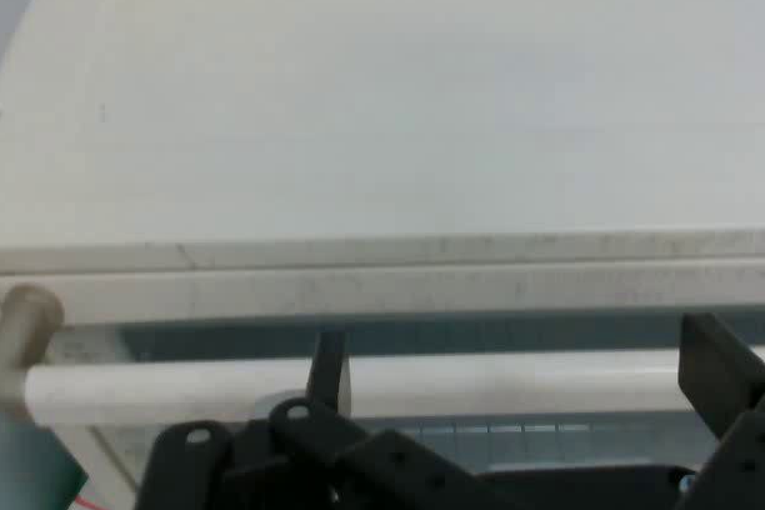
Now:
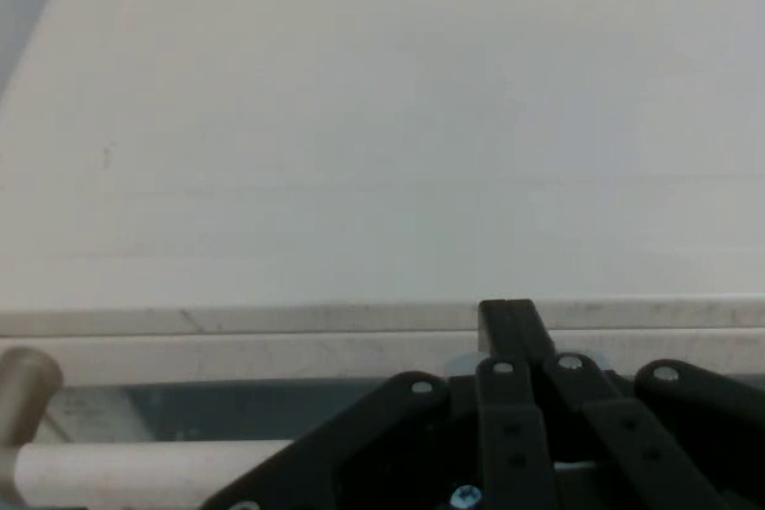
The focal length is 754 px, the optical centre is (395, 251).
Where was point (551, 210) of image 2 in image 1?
[513, 157]
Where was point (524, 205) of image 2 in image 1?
[489, 153]
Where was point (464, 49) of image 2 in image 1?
[433, 18]
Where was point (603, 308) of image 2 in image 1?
[559, 240]
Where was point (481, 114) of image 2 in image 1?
[449, 75]
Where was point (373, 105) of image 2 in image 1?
[349, 67]
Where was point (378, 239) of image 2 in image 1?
[356, 183]
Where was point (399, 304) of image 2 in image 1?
[377, 239]
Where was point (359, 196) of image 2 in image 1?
[338, 147]
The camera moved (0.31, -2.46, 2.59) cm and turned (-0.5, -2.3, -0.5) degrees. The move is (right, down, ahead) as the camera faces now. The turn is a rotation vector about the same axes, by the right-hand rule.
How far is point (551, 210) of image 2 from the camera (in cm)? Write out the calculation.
In image 1: (513, 157)
Lens distortion: small
With the camera's turn undone = (513, 157) rotated by (0.5, 2.3, 0.5) degrees = (545, 151)
Shift in y = 151 − 210 = -59 px
Pixels from centre = 151 − 251 = -100 px
Depth = (focal length × move down − pixels from centre × move ahead) ÷ shift = (754 × (-2.46) − (-100) × 2.59) ÷ (-59) = (-1854.84 − (-259)) ÷ (-59) = -1595.84 ÷ (-59) = 27.0 cm
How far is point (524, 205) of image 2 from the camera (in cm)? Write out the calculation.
In image 1: (489, 153)
Lens distortion: small
With the camera's turn undone = (489, 153) rotated by (0.5, 2.3, 0.5) degrees = (521, 147)
Shift in y = 147 − 205 = -58 px
Pixels from centre = 147 − 251 = -104 px
Depth = (focal length × move down − pixels from centre × move ahead) ÷ shift = (754 × (-2.46) − (-104) × 2.59) ÷ (-58) = (-1854.84 − (-269.36)) ÷ (-58) = -1585.48 ÷ (-58) = 27.3 cm
